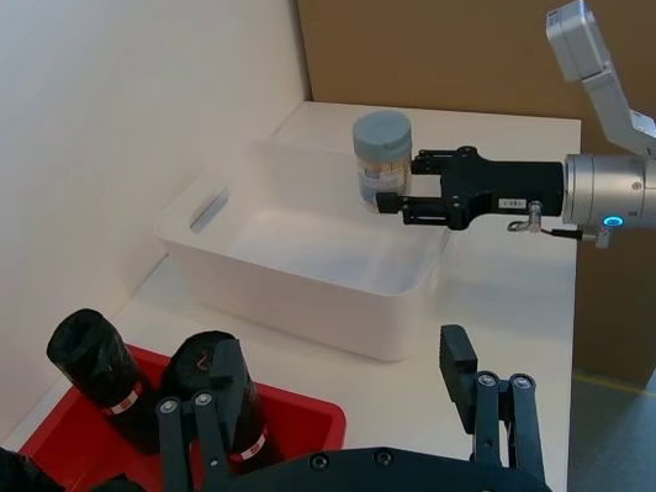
Let me know the length of the jar at pixel 381,133. Measure in centimetres. Use a full sentence.
=> The maximum extent of the jar at pixel 381,133 is roughly 7.0cm.
For my lab report, what is the width of the jar at pixel 381,133? Measure in centimetres. Use a full sentence.
=> The width across the jar at pixel 381,133 works out to 4.5cm.
How far would I have to move to get from the white box at pixel 274,238 to the jar at pixel 381,133 in a straight line? Measure in centimetres. Use a full sentence.
=> In the real scene, the white box at pixel 274,238 and the jar at pixel 381,133 are separated by 28.7cm, point to point.
What is the distance between the camera and the jar at pixel 381,133? Measure in centimetres. Use a full sentence.
=> The z-distance from the camera to the jar at pixel 381,133 is 40.7cm.
